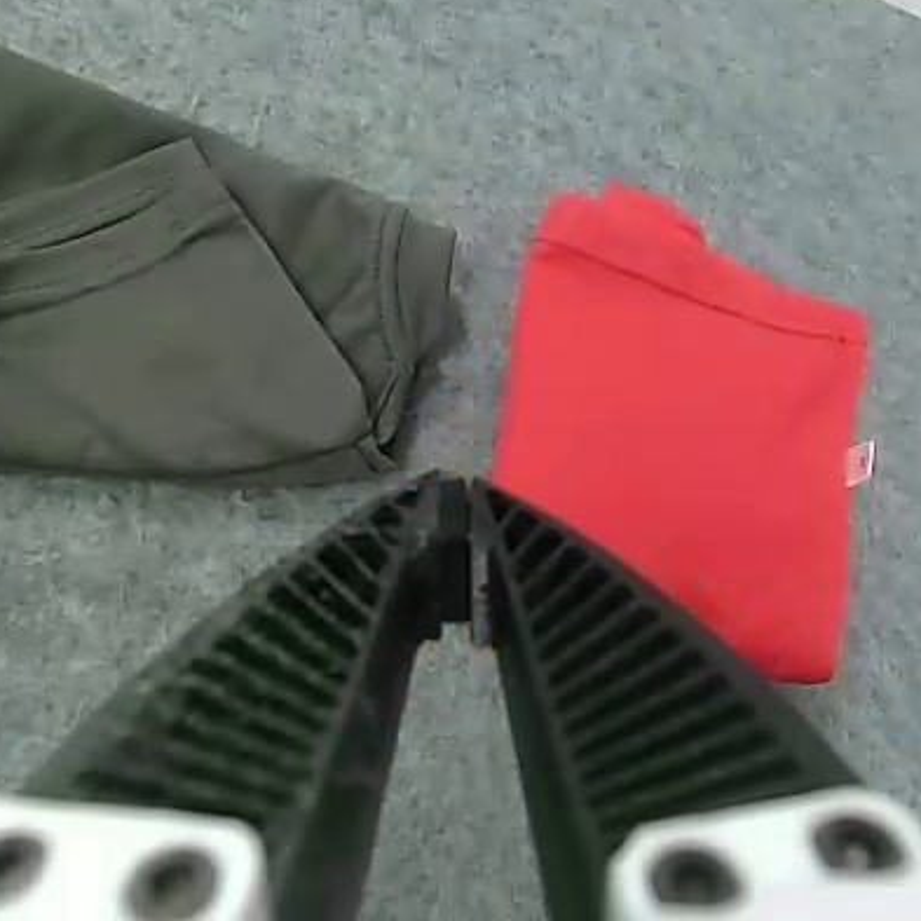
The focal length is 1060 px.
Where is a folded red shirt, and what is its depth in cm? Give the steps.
Location: (676, 418)
Edge pixels: (514, 321), (849, 515)
Size in pixels = sqrt((849 - 514)**2 + (515 - 321)**2) = 387 px
Physical size ~ 15.0 cm
Depth = focal length * physical size / size in pixels = 1060 * 15.0 / 387 = 41.1 cm
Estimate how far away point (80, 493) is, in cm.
31.9
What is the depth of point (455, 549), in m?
0.128
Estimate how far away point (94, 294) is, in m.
0.342
